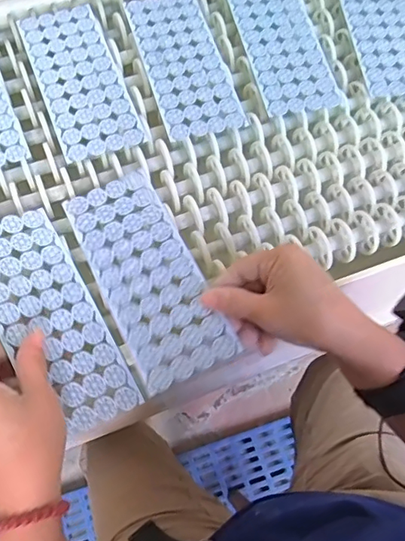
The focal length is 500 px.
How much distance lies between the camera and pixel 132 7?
560 mm

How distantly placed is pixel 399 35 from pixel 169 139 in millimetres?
287

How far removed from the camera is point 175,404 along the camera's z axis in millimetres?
1287

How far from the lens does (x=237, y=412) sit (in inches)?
52.04

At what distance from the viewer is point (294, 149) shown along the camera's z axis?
1.705 feet

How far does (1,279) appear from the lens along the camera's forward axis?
0.384m

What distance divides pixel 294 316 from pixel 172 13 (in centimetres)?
38.2

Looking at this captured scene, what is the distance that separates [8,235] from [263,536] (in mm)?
323

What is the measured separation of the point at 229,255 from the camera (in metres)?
0.458

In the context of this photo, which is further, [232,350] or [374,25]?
[374,25]

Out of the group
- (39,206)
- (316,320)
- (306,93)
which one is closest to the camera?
(316,320)

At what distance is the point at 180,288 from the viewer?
1.333 ft

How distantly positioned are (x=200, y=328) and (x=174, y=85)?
262 millimetres

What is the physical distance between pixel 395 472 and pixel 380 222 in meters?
0.269

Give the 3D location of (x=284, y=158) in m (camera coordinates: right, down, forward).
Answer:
(0.081, -0.109, 0.505)

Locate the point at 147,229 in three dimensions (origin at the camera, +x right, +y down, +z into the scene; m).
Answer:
(-0.048, -0.035, 0.432)

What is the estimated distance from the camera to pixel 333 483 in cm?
56.3

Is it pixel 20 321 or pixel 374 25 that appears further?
pixel 374 25

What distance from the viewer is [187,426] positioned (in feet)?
4.223

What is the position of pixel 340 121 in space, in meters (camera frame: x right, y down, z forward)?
(0.140, -0.150, 0.525)

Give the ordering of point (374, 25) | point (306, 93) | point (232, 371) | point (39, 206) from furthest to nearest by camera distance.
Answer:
point (232, 371) > point (374, 25) > point (306, 93) > point (39, 206)

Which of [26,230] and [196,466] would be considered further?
[196,466]

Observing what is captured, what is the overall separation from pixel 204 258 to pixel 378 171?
7.84 inches
